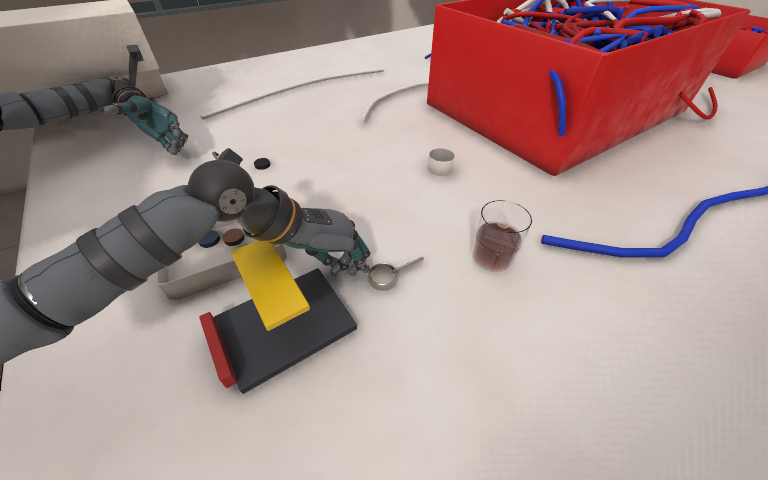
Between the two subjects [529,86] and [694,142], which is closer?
[529,86]

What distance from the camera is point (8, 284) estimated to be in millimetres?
274

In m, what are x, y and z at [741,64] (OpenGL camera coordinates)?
(1.146, 0.563, -1.087)

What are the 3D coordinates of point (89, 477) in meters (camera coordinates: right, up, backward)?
(-0.303, -0.245, -0.349)

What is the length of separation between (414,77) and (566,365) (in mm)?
990

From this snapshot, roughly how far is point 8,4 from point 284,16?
1302 millimetres

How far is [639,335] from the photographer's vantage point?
1.519ft

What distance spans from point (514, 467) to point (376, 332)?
21.5 centimetres

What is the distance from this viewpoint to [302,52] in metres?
1.300

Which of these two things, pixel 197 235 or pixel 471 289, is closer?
pixel 197 235

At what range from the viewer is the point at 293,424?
0.384 m

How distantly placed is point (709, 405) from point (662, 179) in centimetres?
49.9

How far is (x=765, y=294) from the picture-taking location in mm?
511

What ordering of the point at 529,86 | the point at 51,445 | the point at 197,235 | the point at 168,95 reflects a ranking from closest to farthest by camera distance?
the point at 197,235, the point at 51,445, the point at 529,86, the point at 168,95

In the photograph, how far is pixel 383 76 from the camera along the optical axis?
112.8 centimetres

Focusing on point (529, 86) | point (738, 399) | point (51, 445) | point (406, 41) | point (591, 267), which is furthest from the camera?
point (406, 41)

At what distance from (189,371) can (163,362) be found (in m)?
0.040

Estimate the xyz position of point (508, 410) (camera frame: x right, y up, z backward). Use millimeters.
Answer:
(145, -199, -395)

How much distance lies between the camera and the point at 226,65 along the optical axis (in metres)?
1.199

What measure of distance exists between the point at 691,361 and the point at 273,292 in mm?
534

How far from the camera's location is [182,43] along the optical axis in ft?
6.499

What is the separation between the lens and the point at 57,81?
74.7 centimetres

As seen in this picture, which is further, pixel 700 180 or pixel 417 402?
pixel 700 180
